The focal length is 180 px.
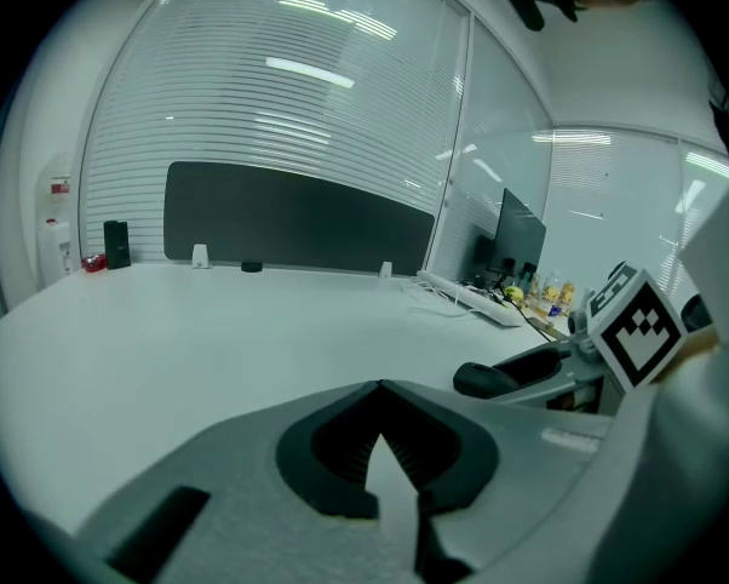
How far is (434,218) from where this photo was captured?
1.988 ft

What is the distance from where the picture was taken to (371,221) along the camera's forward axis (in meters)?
0.52

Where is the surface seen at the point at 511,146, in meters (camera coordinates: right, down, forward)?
(0.829, -0.840, 0.689)

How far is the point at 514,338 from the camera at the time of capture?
33.4 centimetres

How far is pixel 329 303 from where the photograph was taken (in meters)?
0.34

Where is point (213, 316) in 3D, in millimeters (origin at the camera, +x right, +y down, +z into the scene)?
(-216, 35, 220)

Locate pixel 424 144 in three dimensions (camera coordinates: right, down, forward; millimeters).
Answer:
(205, -517, 519)

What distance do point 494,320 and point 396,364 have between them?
365 millimetres

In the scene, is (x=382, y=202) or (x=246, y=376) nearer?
(x=246, y=376)

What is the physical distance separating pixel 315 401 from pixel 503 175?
1227mm

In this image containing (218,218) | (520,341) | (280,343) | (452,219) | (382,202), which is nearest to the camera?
(280,343)

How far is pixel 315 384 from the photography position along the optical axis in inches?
6.51

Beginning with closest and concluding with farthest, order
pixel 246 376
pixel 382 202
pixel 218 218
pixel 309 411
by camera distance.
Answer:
pixel 309 411 < pixel 246 376 < pixel 218 218 < pixel 382 202

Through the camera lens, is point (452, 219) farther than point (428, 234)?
Yes

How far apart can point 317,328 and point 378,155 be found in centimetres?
53.1

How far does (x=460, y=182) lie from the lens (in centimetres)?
64.3

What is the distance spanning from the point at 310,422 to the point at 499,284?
1.10 metres

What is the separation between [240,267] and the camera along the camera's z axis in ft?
1.41

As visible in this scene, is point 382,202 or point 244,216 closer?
point 244,216

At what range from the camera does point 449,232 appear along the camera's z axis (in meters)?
0.71

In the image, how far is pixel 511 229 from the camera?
0.66 meters

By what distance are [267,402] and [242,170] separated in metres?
0.47

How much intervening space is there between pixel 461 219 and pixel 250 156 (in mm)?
808
